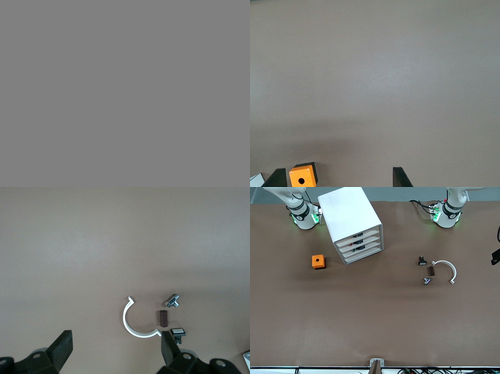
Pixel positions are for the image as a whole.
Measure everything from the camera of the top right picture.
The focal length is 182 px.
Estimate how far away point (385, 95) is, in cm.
62.8
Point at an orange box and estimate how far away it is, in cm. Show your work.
Location: (303, 178)
Edge pixels: (290, 180), (315, 175)
Apparent span = sqrt((315 - 290)^2 + (180 - 175)^2) = 25 px
Actual span: about 8.4 cm
Depth = focal length * actual span / apparent span = 182 * 8.4 / 25 = 61.2 cm
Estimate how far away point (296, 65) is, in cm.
64.2
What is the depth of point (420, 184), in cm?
64.0
